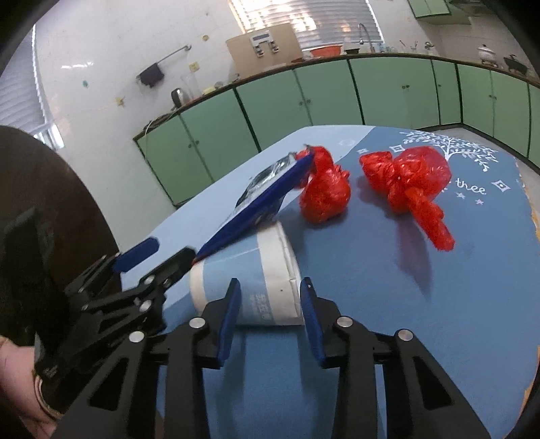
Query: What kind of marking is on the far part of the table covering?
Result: It has a white floral-looking pattern on a dark blue background.
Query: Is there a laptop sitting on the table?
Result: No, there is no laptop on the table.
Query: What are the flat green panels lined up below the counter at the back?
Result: Cabinet doors
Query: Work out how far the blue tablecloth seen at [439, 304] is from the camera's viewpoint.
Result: Roughly 10.4 cm from the viewpoint.
